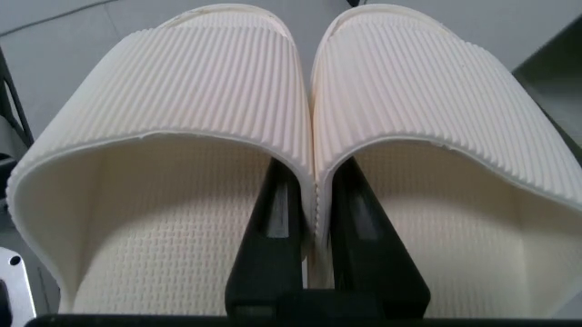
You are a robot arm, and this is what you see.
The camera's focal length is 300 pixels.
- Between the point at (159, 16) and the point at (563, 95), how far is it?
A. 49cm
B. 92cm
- B
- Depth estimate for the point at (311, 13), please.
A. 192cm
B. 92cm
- B
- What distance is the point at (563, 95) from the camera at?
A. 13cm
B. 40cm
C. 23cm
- B
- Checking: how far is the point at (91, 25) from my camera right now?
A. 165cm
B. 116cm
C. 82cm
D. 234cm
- C
